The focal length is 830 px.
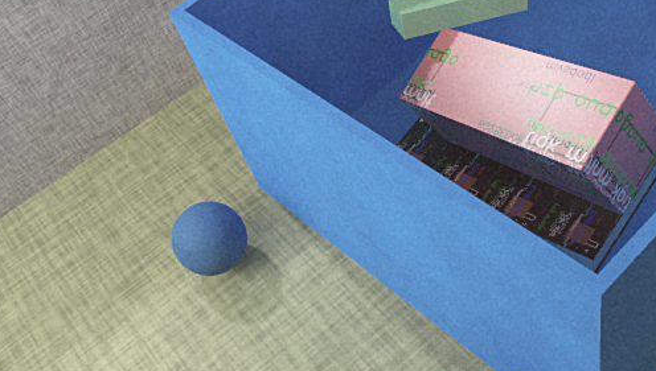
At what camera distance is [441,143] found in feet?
2.455

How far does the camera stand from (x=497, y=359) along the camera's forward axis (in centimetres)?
60.8

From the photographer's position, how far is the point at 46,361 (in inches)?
29.45

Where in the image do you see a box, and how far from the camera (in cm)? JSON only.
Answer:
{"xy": [540, 116], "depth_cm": 59.3}

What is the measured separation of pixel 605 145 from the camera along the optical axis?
55.8cm

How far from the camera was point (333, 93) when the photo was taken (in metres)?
0.805

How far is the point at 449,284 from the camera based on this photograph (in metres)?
0.577

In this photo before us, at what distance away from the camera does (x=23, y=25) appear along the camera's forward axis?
0.978 metres
